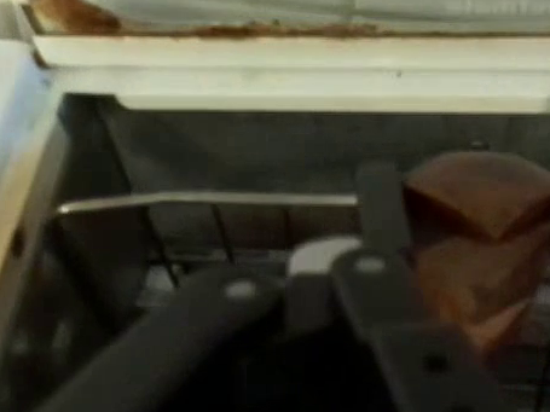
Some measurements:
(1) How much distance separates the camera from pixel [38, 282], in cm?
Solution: 25.6 centimetres
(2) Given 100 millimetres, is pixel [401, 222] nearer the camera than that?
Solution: Nope
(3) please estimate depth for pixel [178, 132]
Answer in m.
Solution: 0.301 metres
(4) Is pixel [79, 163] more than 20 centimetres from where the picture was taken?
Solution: Yep
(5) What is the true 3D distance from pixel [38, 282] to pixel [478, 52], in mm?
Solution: 139 millimetres
